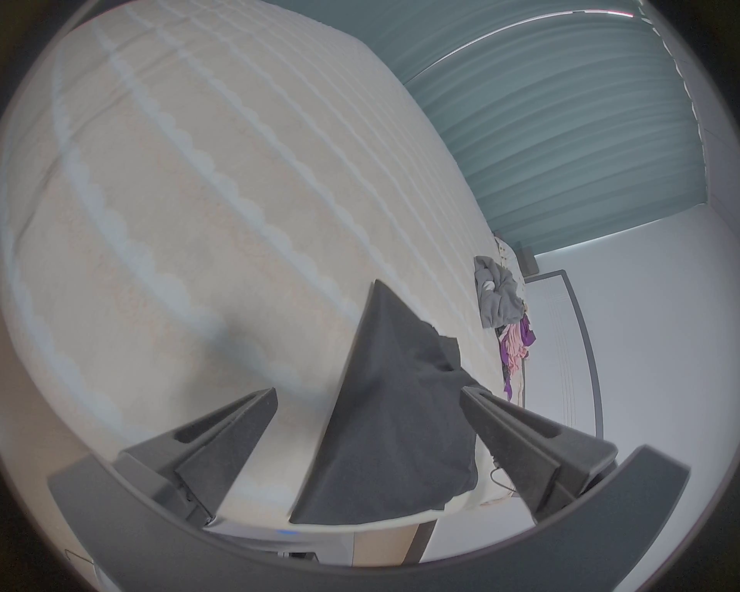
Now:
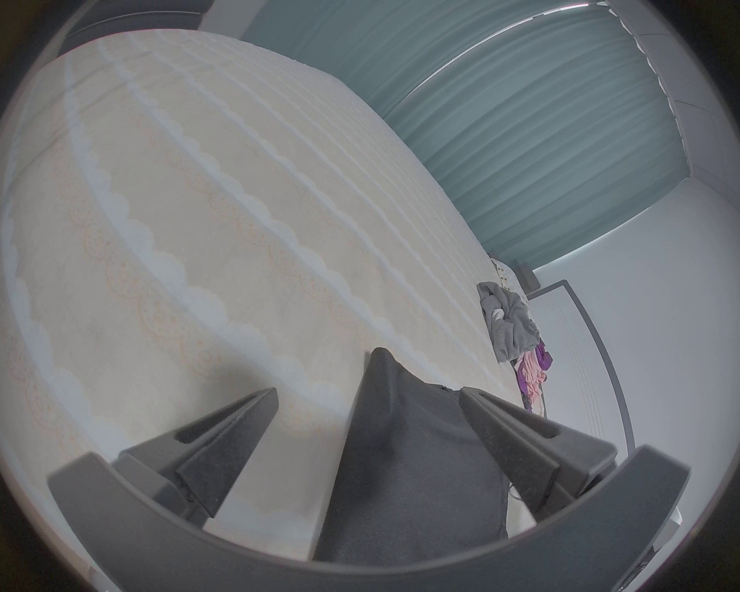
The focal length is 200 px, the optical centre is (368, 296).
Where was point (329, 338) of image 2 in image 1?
[354, 270]
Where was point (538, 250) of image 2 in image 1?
[542, 237]
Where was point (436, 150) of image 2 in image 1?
[453, 123]
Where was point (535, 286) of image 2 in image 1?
[534, 271]
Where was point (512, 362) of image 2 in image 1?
[496, 331]
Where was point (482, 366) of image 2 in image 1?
[467, 326]
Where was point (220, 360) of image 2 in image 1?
[287, 273]
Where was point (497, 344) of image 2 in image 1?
[484, 311]
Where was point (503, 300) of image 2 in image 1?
[496, 274]
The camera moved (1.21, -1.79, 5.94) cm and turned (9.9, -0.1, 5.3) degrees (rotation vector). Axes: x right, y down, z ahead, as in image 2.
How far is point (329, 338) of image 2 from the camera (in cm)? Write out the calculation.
Match in image 1: (354, 270)
Lens distortion: small
Without the rotation = (354, 270) rotated by (-9.9, 0.1, -5.3) degrees = (354, 306)
Shift in y = 306 - 338 = -32 px
Pixels from centre = 306 - 296 = 10 px
Depth = (focal length · move down - pixels from centre · move ahead) / shift = (200 · (-1.79) - 10 · 5.94) / (-32) = (-358 - 59.4) / (-32) = -417.4 / (-32) = 13.0 cm
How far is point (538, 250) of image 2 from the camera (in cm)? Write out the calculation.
Match in image 1: (542, 237)
Lens distortion: too large to triangulate
Estimated depth ≈ 135.3 cm
